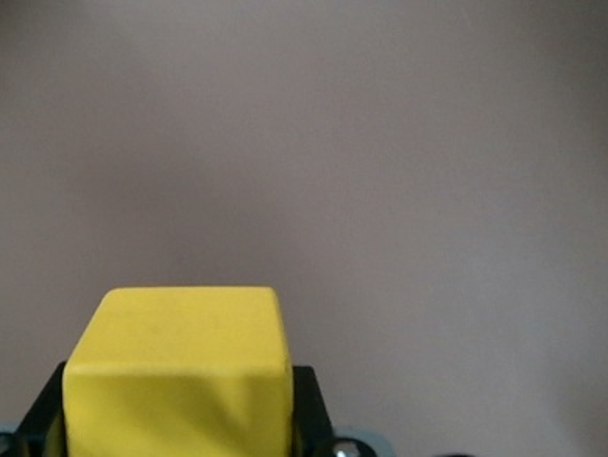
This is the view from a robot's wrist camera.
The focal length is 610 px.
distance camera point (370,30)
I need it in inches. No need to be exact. About 18 in.
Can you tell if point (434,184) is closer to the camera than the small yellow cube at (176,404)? No.
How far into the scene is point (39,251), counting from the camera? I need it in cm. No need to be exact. About 48 cm.
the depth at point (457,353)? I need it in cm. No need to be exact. About 54 cm.
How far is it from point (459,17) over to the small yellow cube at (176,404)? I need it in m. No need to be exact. About 0.41 m.
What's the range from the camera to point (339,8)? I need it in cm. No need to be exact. About 45 cm.
